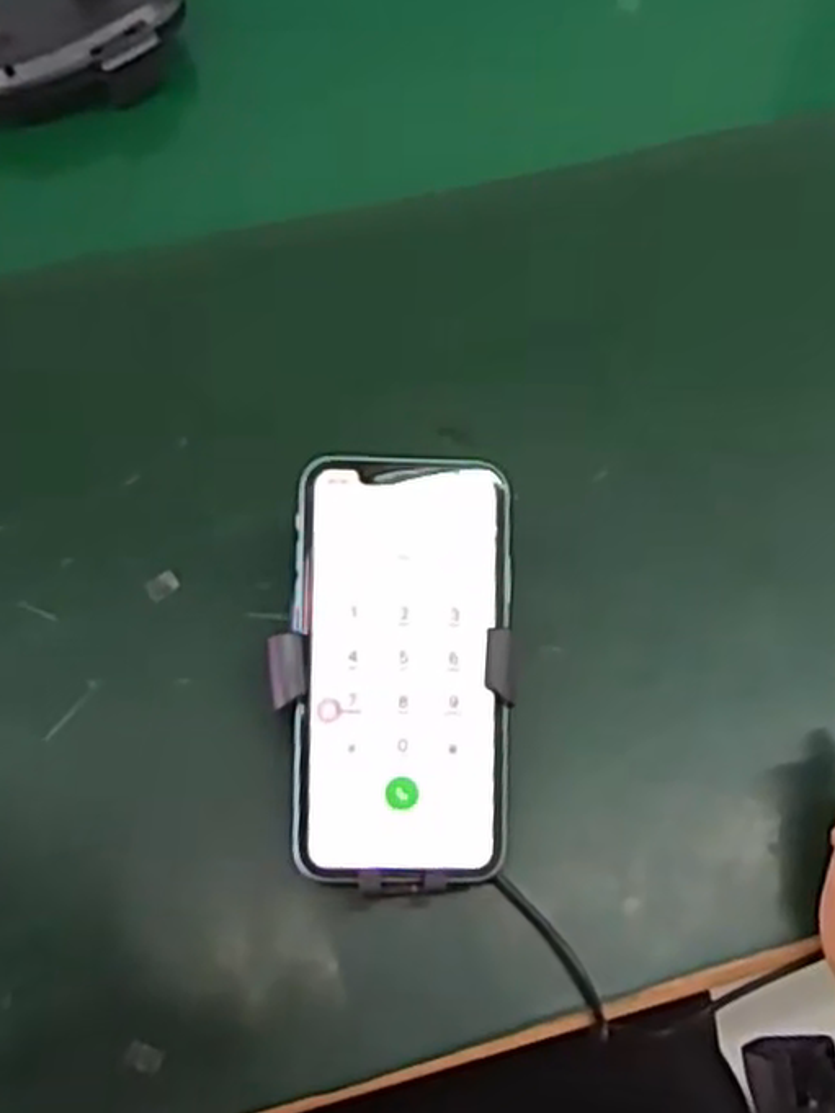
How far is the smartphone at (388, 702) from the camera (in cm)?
42.4
